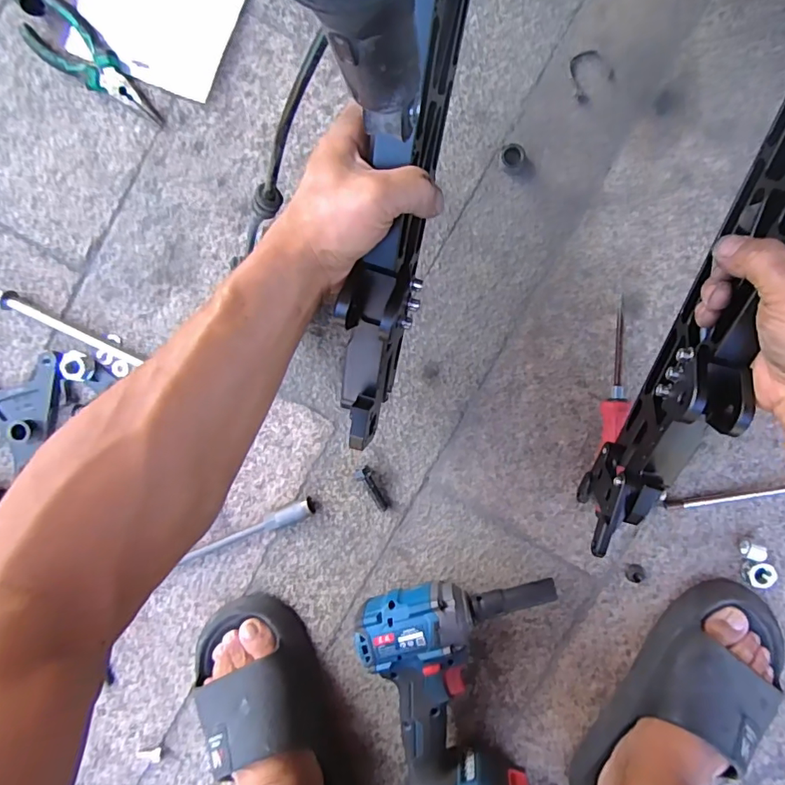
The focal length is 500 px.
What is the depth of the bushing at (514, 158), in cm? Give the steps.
Edge pixels: (514, 142), (514, 174)
True size ≈ 3.0 cm
Size in pixels = 174 - 142 = 32 px
Depth = focal length * true size / size in pixels = 500 * 3.0 / 32 = 46.9 cm
